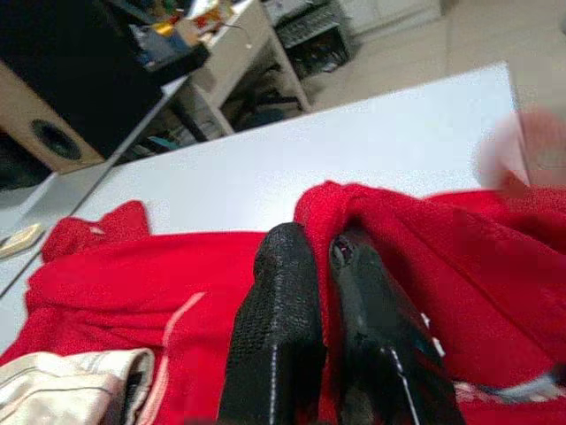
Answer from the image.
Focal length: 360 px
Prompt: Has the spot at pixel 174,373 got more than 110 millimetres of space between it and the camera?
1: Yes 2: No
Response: 1

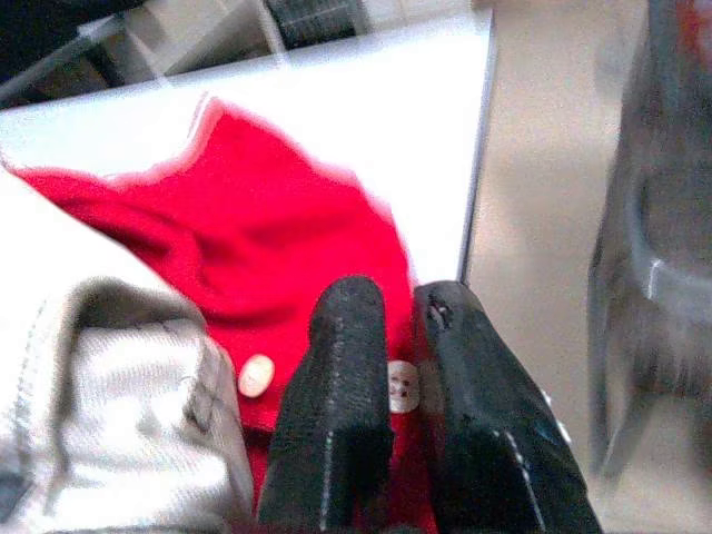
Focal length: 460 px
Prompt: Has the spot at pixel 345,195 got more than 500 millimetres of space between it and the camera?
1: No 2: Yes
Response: 1

